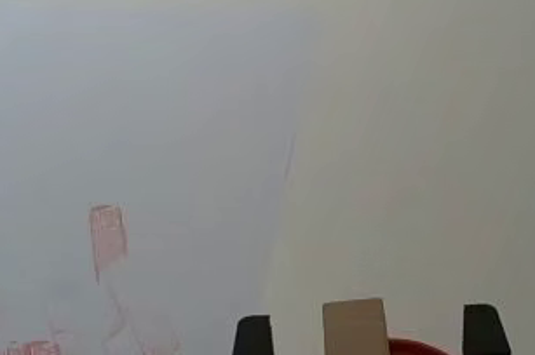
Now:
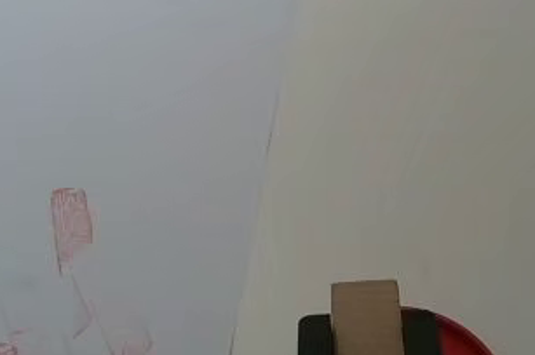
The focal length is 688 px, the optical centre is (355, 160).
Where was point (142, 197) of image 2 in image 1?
[173, 215]
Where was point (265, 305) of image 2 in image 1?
[281, 315]
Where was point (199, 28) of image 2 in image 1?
[227, 65]
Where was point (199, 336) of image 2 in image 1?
[221, 341]
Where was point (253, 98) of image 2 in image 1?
[275, 130]
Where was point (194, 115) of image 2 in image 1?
[221, 143]
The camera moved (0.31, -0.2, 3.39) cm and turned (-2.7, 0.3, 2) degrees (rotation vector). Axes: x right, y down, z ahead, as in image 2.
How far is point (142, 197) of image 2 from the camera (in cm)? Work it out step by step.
Match in image 1: (173, 215)
Lens distortion: small
Corrected for the turn = (173, 215) rotated by (2.7, -0.3, -2) degrees = (171, 189)
Parallax in x = 171 - 142 = 29 px
Pixels from centre = 171 - 355 = -184 px
Depth = (focal length × move right - pixels from centre × move ahead) / parallax = (688 × 0.31 - (-184) × 3.39) / 29 = (213.28 - (-623.76)) / 29 = 837.04 / 29 = 28.9 cm
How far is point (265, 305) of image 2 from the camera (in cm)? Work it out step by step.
Match in image 1: (281, 315)
Lens distortion: small
Corrected for the turn = (281, 315) rotated by (2.7, -0.3, -2) degrees = (283, 284)
Parallax in y = 284 - 305 = -21 px
Pixels from centre = 284 - 160 = 124 px
Depth = (focal length × move down - pixels from centre × move ahead) / parallax = (688 × (-0.2) - 124 × 3.39) / (-21) = (-137.6 - 420.36) / (-21) = -557.96 / (-21) = 26.6 cm
